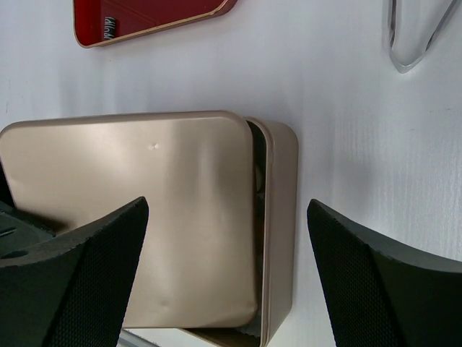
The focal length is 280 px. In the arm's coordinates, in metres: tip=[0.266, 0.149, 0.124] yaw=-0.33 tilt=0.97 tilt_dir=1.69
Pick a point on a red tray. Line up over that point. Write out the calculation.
Red tray: at (138, 17)
Going straight down, the gripper lands at: (272, 196)
Error right in the picture ≈ -0.185 m
Error up in the picture ≈ 0.188 m
Picture right, in the arm's axes = (cos(yaw), sin(yaw)) = (cos(-0.33), sin(-0.33)) = (0.946, -0.324)
Picture up, in the arm's axes = (-sin(yaw), cos(yaw)) = (0.324, 0.946)
Move = error right · picture right + error up · picture up = -0.185 · (0.946, -0.324) + 0.188 · (0.324, 0.946) = (-0.114, 0.238) m
Goal = tip + move = (0.266, 0.149) + (-0.114, 0.238) = (0.152, 0.387) m
Distance to move = √((-0.114)² + 0.238²) = 0.264 m
Lined up to begin with (within 0.02 m)? 0.264 ≥ 0.02, so no
